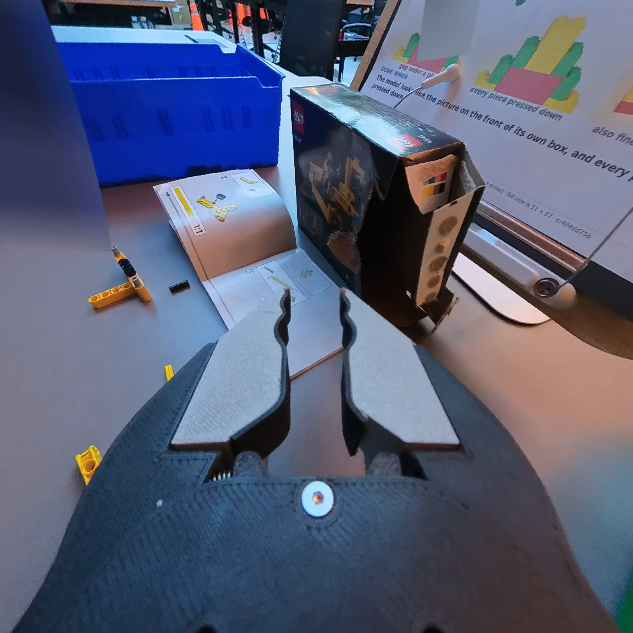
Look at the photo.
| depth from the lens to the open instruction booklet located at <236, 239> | 24.1 centimetres. |
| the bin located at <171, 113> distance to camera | 29.5 centimetres. |
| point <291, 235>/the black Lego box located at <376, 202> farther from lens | Point <291, 235>. |
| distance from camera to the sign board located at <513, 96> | 17.7 centimetres. |
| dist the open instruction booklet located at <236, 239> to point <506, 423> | 25.2 centimetres. |
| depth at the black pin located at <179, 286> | 23.1 centimetres. |
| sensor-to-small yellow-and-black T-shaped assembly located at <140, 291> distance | 21.3 centimetres. |
